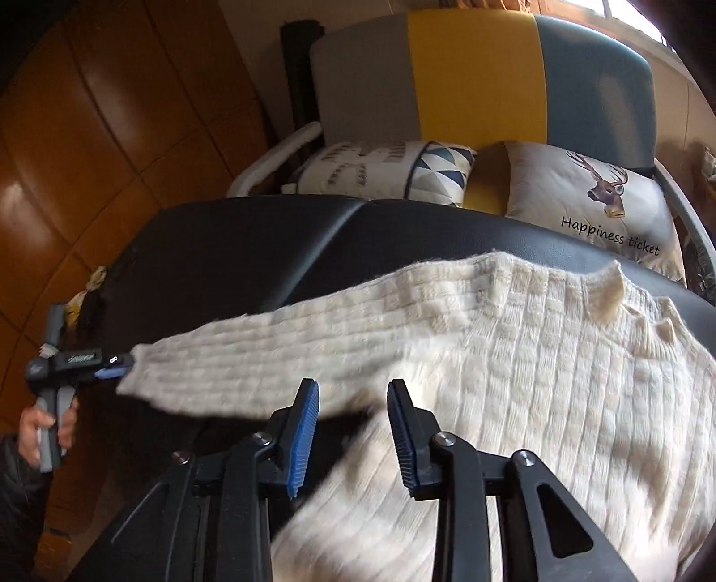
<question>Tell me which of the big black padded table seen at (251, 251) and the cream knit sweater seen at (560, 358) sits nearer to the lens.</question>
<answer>The cream knit sweater.</answer>
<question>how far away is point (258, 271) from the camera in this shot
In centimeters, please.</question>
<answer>Around 32.8 centimeters.</answer>
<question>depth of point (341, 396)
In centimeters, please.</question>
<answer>Around 18.5 centimeters.</answer>
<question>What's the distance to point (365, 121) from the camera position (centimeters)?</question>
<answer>Around 68.5 centimeters.</answer>
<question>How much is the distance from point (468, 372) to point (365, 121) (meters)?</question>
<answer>Around 0.807 meters.</answer>
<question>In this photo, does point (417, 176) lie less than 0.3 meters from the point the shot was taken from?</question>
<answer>Nope.</answer>
